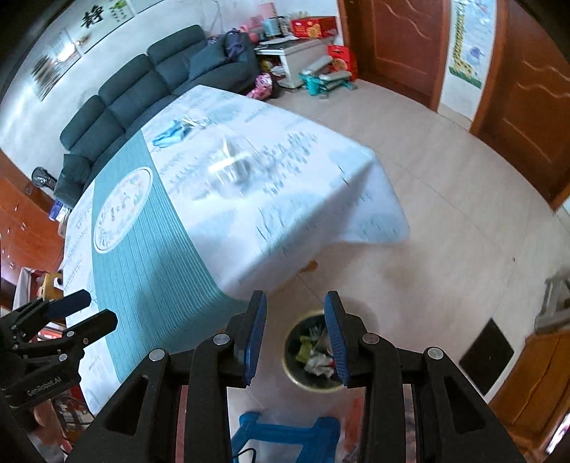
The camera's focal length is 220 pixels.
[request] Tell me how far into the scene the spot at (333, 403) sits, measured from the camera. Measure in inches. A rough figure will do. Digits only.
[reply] 27
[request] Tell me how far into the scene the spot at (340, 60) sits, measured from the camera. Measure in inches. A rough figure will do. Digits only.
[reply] 54
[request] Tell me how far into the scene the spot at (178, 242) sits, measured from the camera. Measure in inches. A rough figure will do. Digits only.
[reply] 10
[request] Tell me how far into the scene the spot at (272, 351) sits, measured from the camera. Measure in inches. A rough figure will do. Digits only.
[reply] 33
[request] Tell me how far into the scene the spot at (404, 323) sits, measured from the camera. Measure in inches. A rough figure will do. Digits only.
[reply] 31
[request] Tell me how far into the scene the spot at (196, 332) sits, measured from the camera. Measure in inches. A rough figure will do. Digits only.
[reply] 9
